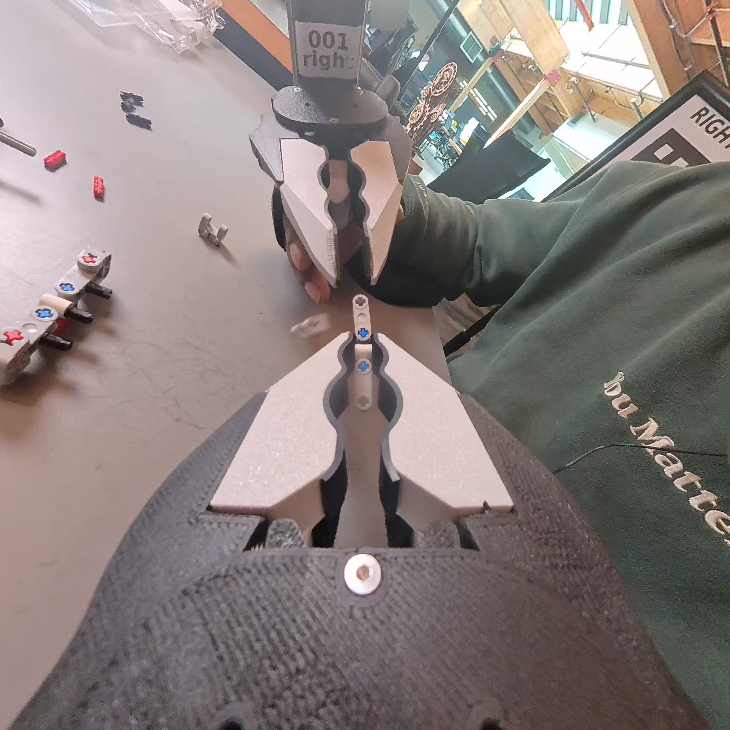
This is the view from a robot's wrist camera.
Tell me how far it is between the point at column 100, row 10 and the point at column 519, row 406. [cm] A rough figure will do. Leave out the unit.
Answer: 50
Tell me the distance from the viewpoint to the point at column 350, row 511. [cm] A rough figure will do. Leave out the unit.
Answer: 17
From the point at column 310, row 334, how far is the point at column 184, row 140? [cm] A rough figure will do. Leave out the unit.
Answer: 21
